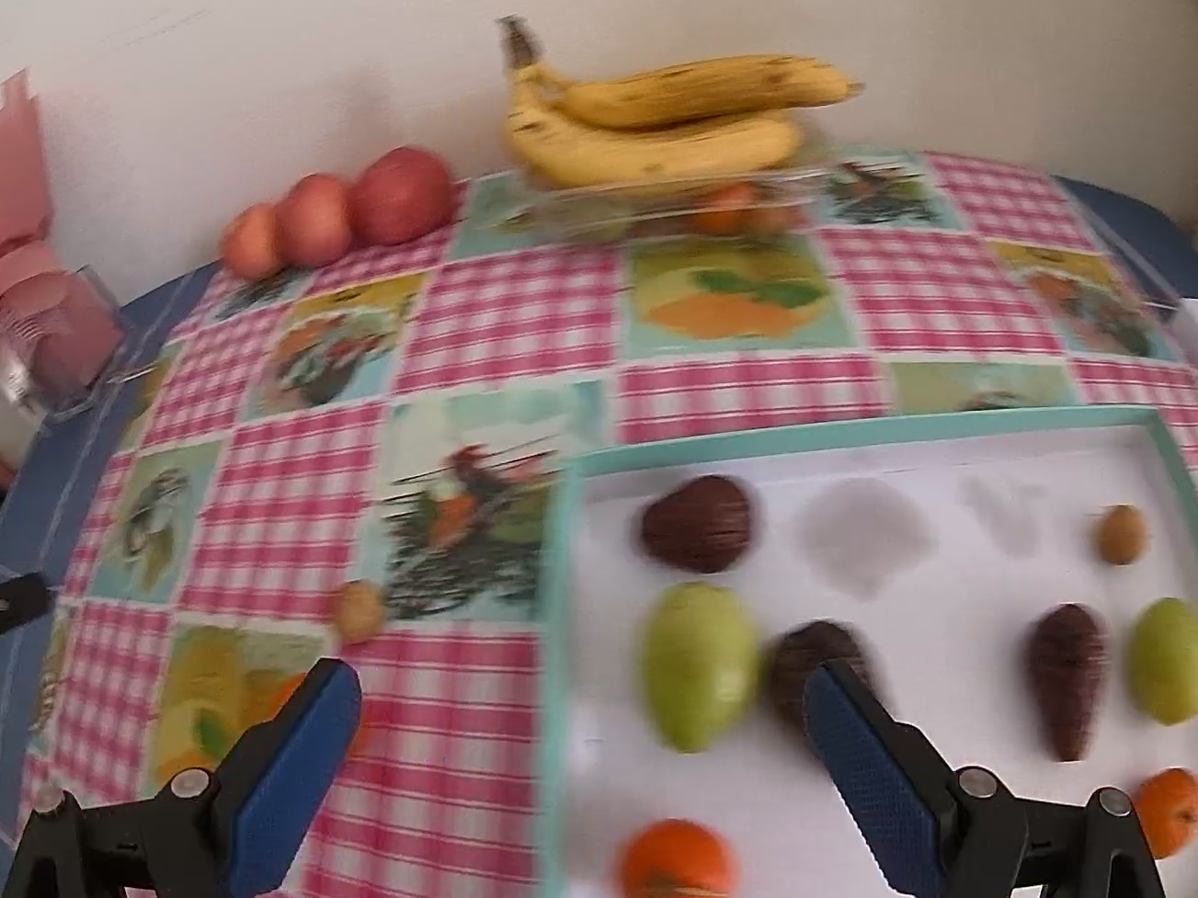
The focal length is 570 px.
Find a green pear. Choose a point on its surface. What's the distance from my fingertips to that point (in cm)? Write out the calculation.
Where the fingertips would meet: at (583, 662), depth ≈ 12.9 cm
Green pear: at (701, 667), depth ≈ 15.3 cm
Ahead = object depth - fingertip depth = 15.3 - 12.9 = 2.4 cm
Right of the fingertips ≈ 3.4 cm
Down from the fingertips ≈ 0.9 cm
Total distance = √(ahead² + right² + down²) = √(2.4² + 3.4² + 0.9²) = 4.3 cm
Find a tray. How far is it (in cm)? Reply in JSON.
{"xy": [867, 426], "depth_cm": 18.9}
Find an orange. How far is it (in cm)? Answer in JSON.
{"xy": [678, 874], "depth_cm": 12.8}
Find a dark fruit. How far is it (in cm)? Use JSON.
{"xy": [803, 658], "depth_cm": 15.1}
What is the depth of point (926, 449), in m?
0.19
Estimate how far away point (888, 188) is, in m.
0.30
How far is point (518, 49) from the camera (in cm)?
24.5
